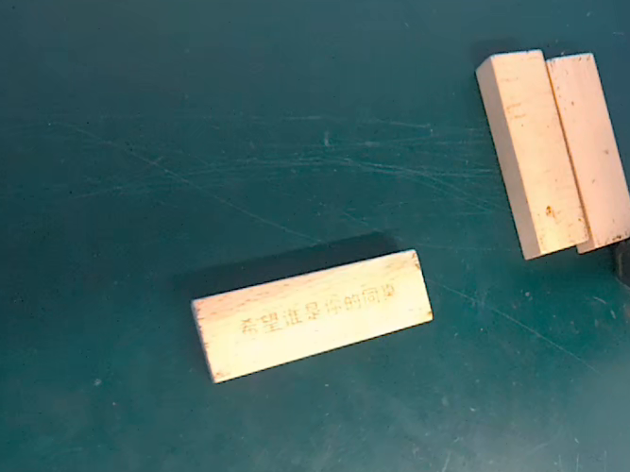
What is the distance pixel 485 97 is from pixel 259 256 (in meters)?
0.107

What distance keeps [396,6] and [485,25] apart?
0.039 metres

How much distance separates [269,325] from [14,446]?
0.249 feet

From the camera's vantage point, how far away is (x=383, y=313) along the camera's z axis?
0.734ft

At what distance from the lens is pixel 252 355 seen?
0.700 ft

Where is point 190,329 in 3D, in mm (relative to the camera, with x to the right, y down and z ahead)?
(-37, 30, 225)

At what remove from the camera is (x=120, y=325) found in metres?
0.221

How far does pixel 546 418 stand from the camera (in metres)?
0.243

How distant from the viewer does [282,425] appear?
225mm

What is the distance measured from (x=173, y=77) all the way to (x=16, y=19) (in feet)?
0.137

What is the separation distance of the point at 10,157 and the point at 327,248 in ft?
0.305

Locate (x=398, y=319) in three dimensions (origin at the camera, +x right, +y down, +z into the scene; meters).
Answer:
(0.029, 0.028, 0.224)

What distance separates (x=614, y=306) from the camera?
0.846 feet

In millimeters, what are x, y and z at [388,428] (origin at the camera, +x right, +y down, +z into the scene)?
(27, 67, 231)

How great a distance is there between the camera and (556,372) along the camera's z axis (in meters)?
0.247

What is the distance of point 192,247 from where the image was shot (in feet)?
0.752

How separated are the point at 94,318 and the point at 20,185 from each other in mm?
41

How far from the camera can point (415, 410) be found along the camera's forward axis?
23.4cm

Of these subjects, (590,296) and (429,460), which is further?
(590,296)
